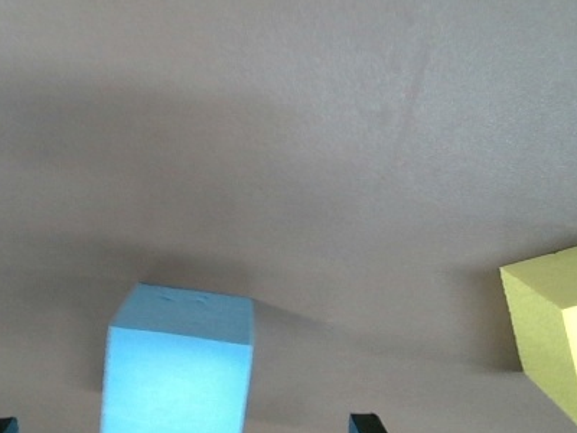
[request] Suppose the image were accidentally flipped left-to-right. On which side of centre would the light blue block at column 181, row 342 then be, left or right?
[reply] right
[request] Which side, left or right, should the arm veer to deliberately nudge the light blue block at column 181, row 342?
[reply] left
